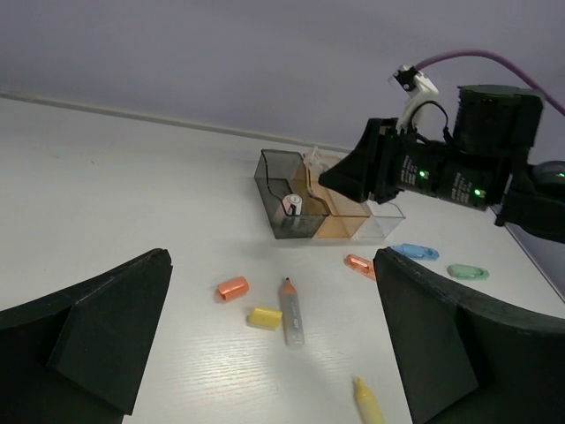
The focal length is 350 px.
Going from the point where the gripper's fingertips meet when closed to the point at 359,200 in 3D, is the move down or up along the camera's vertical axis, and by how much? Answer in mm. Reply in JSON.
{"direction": "up", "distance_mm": 36}

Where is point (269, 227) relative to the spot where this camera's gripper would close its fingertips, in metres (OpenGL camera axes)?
(-0.020, -0.002, -0.434)

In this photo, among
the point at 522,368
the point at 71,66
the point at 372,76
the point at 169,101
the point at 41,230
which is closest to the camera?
the point at 522,368

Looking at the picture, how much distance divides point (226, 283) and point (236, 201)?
173 millimetres

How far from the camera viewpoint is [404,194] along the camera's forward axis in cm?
79.5

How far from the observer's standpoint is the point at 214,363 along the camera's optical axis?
405mm

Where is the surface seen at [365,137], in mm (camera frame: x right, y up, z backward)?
(92, 90, -393)

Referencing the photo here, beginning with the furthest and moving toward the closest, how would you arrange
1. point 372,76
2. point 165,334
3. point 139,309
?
point 372,76
point 165,334
point 139,309

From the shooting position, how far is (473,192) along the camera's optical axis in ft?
1.12

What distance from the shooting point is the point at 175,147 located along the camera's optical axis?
64.0 centimetres

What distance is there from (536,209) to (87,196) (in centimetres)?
54.9

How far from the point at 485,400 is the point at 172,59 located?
69.5 cm

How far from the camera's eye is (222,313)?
45.2 cm

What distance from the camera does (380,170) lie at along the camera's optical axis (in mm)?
390

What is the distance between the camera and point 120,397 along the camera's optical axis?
10.6 cm

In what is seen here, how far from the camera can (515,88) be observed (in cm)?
32.1

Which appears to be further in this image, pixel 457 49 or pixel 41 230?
pixel 457 49

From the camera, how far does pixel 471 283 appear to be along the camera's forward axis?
26.05 inches

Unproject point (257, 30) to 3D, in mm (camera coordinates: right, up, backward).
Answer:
(-50, 337, -622)

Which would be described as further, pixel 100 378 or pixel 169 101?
pixel 169 101

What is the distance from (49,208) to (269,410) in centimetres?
38.9

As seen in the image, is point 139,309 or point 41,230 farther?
point 41,230

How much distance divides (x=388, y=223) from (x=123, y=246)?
438 mm

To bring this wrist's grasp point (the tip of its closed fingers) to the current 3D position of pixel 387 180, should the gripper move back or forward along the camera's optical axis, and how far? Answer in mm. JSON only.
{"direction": "forward", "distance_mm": 243}

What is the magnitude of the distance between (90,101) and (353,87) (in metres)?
0.53

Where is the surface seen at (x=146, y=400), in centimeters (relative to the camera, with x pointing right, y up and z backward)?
(-14.5, -19.2, -35.7)

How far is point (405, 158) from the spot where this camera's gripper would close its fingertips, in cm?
28.0
